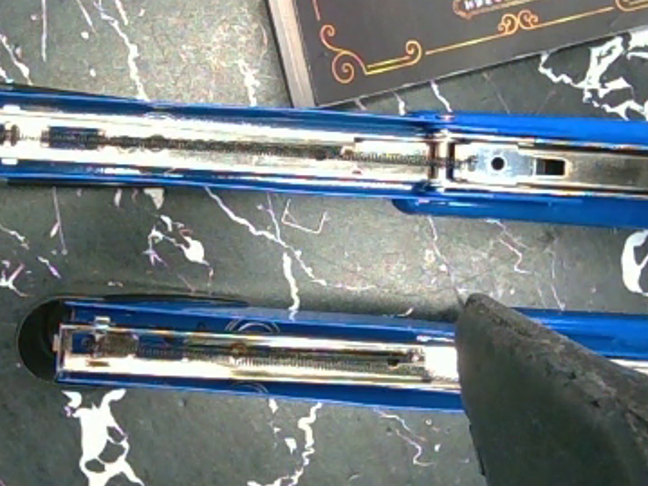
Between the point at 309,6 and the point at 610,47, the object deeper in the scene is the point at 610,47.
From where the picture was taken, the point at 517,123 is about 24.0 cm away.
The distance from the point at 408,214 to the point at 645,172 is 6.9 cm.
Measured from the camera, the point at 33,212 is 22.7 cm away.
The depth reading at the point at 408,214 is 25.2 cm.
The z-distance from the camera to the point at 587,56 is 26.2 cm.
